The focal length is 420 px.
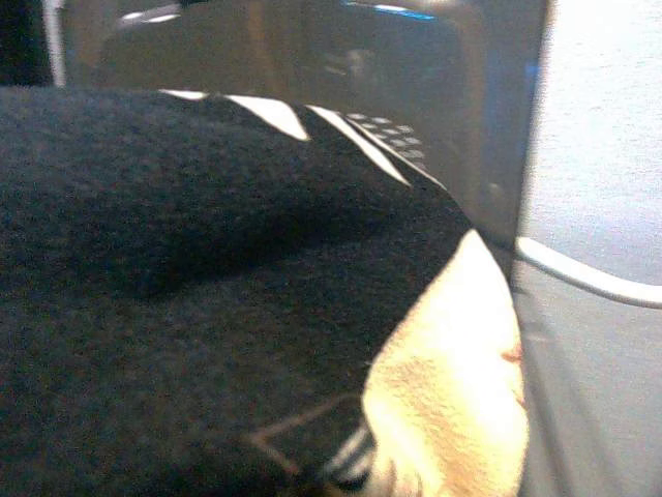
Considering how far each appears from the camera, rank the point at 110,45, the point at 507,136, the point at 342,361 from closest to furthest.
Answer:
the point at 342,361 → the point at 507,136 → the point at 110,45

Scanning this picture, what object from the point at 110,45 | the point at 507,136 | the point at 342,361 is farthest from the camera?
the point at 110,45

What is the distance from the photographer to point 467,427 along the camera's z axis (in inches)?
3.14

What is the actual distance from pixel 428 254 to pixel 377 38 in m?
0.284

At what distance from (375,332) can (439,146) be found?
0.264 m

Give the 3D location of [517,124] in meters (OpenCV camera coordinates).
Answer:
(0.133, -0.085, 0.299)

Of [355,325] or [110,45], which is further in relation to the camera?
[110,45]

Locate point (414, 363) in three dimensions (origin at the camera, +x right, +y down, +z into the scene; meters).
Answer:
(0.015, 0.021, 0.075)

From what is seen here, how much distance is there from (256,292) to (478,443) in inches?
2.05

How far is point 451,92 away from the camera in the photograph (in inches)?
11.94

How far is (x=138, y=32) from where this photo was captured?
15.71 inches

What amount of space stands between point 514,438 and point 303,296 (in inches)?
2.06

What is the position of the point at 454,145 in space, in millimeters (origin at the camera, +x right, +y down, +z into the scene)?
(90, -72, 307)

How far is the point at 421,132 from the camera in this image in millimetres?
313

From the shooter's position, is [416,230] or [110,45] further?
[110,45]

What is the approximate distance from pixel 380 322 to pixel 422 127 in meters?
0.267

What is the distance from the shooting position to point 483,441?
8.0 cm

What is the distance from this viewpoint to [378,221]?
0.246 ft

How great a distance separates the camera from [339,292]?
0.071 m

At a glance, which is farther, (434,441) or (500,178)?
(500,178)

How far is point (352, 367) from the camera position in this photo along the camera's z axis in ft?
0.222

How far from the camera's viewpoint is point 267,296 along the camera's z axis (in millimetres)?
67

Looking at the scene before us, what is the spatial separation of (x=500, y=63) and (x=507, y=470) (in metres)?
0.287
